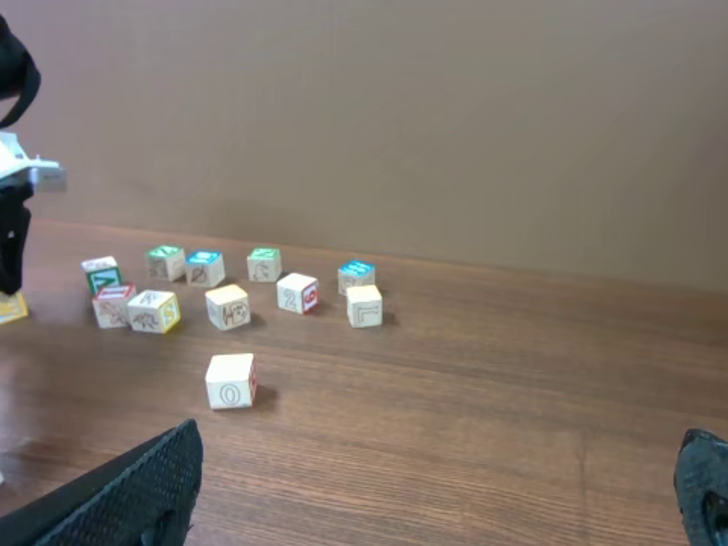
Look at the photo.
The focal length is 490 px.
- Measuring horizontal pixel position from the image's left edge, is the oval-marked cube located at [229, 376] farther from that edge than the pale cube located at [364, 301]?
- no
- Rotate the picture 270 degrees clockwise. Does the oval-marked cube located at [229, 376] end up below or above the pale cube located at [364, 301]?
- below
